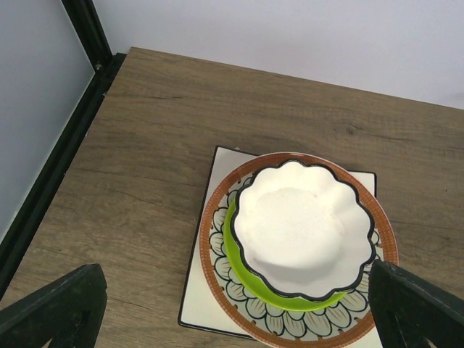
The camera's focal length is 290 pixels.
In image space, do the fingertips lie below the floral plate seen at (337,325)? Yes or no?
no
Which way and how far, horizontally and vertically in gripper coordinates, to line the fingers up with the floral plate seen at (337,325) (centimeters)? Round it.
right: 10 cm, then down: 17 cm
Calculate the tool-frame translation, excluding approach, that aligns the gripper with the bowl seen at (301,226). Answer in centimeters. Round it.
right: 7 cm, then down: 11 cm
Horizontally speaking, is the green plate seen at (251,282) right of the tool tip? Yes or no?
yes
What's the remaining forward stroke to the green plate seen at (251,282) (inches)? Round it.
approximately 5 in
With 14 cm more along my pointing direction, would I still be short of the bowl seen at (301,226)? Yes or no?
yes
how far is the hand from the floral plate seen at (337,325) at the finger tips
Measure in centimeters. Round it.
approximately 23 cm
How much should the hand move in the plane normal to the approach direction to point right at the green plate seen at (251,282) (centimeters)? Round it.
right: 2 cm, then down: 14 cm
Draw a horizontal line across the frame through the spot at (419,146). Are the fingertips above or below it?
below
